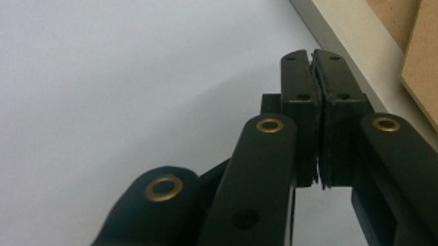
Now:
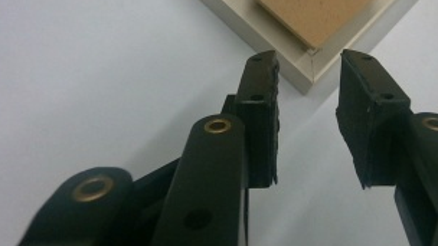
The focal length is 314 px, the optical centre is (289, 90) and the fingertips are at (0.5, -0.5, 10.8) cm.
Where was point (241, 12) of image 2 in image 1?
[381, 95]
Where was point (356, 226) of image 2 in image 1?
out of view
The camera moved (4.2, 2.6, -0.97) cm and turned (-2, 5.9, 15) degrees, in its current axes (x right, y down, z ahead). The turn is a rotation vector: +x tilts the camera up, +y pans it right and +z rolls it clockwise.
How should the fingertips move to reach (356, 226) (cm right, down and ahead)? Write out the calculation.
Match in image 1: out of view, so can't triangulate
Estimated depth ≈ 13.6 cm
Right of the camera = (x - centre x) · depth / focal length = (356 - 289) · 13.6 / 314 = 2.9 cm
Down from the camera = (y - centre y) · depth / focal length = (226 - 90) · 13.6 / 314 = 5.9 cm
From the fingertips = (right, down, depth) - fingertips = (2.9, 5.9, 13.6) - (0.5, -0.5, 10.8) = (2.4, 6.4, 2.8) cm
Between the fingers? no
